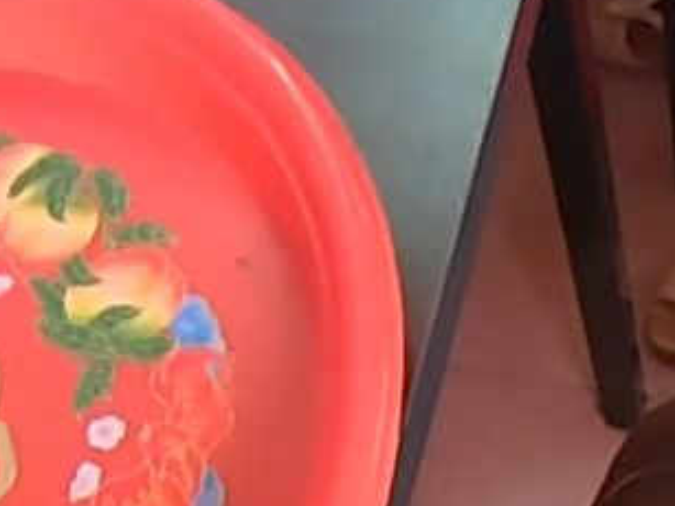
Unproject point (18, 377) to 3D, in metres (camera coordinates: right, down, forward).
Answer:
(-0.058, 0.023, 0.272)

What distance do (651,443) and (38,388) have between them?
0.951 ft

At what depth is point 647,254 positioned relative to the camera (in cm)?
113.6

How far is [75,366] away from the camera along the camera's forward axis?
270 mm

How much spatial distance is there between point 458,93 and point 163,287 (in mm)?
77

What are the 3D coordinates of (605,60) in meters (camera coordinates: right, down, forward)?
(0.243, -0.176, 1.207)

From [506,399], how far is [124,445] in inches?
33.43

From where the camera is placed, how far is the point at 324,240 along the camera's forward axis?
0.26m

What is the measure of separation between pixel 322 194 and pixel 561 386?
2.779 feet

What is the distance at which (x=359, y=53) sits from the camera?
1.051 ft

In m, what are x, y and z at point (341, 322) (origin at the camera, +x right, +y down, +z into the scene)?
(0.001, 0.012, 0.245)

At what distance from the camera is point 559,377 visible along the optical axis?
3.535 feet

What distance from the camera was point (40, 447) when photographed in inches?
10.30

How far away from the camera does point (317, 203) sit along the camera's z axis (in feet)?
0.85

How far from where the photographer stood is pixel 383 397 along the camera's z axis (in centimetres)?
23.2

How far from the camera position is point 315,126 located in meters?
0.26
